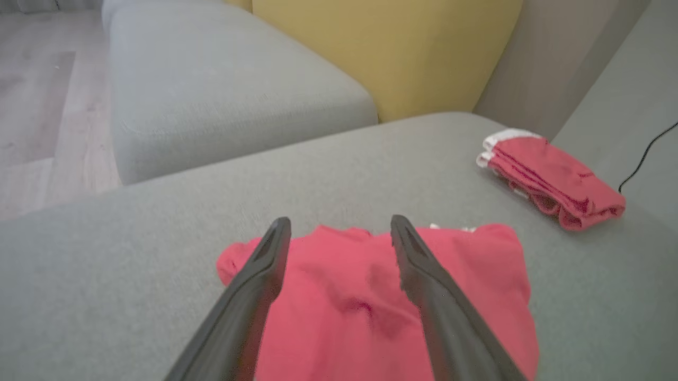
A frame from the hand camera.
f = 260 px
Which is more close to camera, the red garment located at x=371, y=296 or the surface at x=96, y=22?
the red garment located at x=371, y=296
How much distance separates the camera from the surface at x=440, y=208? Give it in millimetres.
roughly 299 millimetres
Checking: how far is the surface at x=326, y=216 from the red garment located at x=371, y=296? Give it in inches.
roughly 6 inches
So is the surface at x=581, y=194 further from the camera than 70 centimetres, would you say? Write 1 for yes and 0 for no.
0
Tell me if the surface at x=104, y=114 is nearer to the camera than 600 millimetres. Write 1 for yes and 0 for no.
0
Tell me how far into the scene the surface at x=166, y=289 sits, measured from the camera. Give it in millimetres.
roughly 195 millimetres
